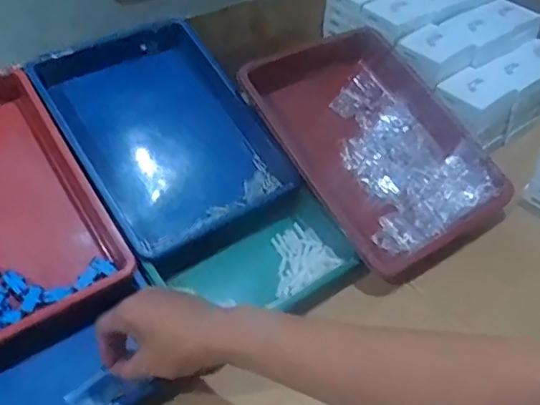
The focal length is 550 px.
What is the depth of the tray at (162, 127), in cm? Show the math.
Opposite edges: (112, 40), (223, 225)
True size ≈ 27.9 cm
Apparent size = √((223 − 112)² + (225 − 40)²) = 216 px
Depth = focal length × true size ÷ apparent size = 550 × 27.9 ÷ 216 = 71.0 cm
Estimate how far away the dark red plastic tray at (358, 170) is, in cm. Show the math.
Opposite edges: (304, 46), (452, 252)
True size ≈ 35.8 cm
Apparent size = √((452 − 304)² + (252 − 46)²) = 254 px
Depth = focal length × true size ÷ apparent size = 550 × 35.8 ÷ 254 = 77.5 cm
